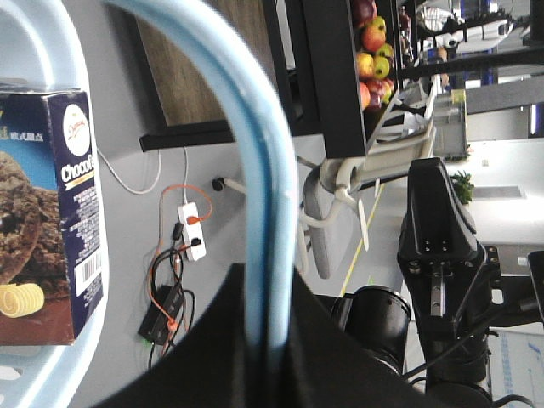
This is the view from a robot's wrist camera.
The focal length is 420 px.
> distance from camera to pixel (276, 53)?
Approximately 115cm.
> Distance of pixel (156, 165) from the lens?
Approximately 150cm.
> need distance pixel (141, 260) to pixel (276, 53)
Approximately 81cm.
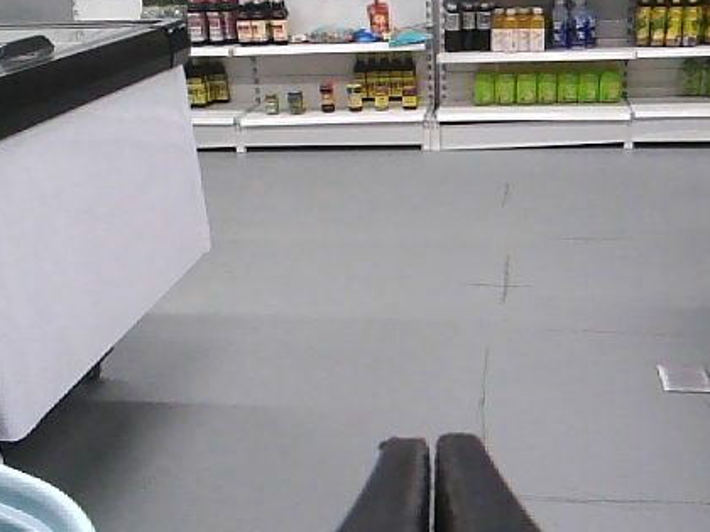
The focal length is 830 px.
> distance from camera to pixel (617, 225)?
Approximately 286cm.
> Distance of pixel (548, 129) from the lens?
Approximately 381cm.
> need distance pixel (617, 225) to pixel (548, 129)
Approximately 107cm.
